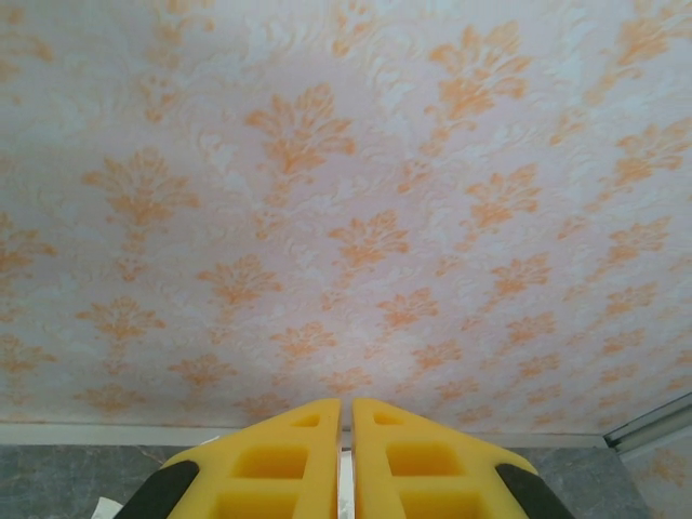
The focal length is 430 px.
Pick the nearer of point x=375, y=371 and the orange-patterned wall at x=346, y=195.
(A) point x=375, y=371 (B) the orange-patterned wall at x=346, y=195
B
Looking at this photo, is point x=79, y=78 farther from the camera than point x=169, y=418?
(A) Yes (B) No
B
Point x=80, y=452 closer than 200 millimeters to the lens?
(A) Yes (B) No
B
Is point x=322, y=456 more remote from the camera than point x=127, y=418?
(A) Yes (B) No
B
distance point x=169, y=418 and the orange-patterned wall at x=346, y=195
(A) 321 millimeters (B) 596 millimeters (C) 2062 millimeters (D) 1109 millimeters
A
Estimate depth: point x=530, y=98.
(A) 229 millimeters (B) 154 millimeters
A
